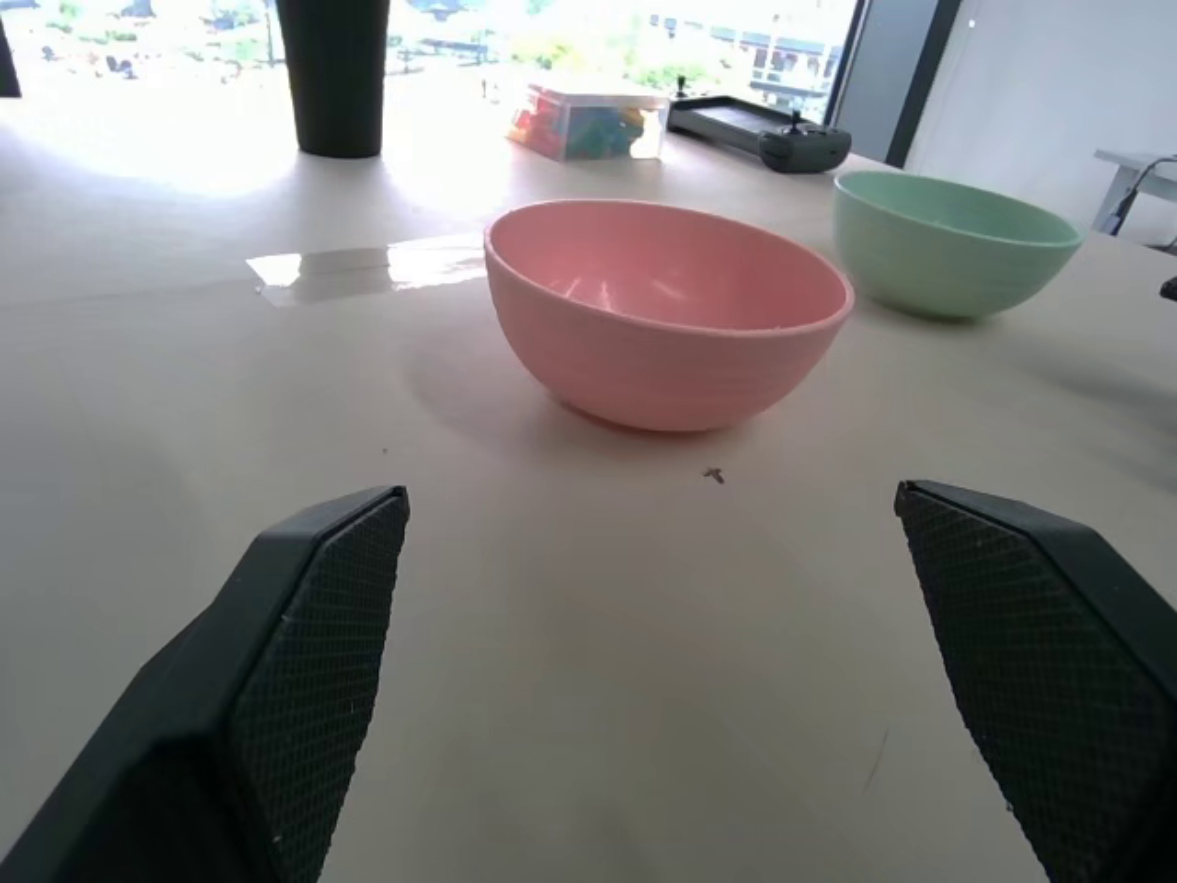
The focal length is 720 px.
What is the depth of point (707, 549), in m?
0.21
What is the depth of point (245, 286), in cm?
31.6
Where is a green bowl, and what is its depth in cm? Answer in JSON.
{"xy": [929, 247], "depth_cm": 35.0}
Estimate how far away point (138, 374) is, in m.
0.25
